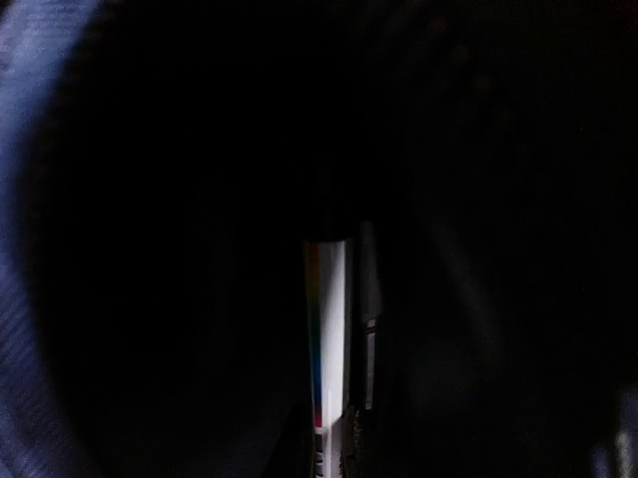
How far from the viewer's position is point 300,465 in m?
0.063

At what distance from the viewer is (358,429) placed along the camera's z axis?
2.95 inches

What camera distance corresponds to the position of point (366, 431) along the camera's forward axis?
0.073 metres

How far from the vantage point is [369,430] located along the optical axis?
7.4cm
